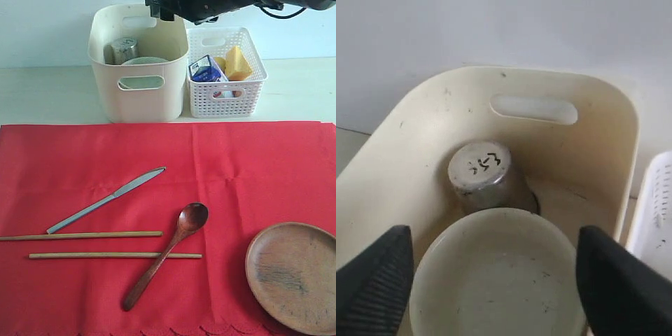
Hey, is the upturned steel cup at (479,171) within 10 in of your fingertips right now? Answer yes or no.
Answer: yes
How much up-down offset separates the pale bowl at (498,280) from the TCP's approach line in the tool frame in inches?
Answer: About 5.1 in down.
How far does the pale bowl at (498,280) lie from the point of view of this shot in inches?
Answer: It's about 11.6 in away.
